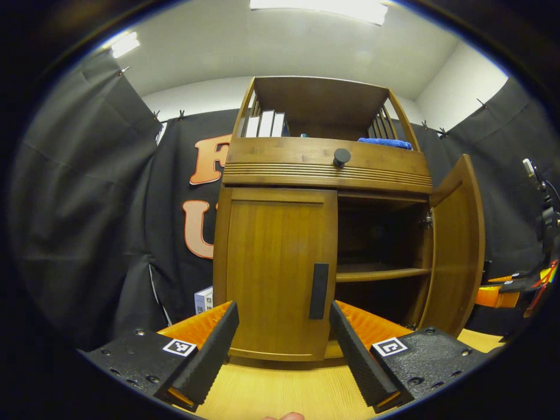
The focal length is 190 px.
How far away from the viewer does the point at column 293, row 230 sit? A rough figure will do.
0.40 metres
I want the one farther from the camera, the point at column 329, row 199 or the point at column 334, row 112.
the point at column 334, row 112
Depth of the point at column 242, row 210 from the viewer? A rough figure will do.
0.41 metres
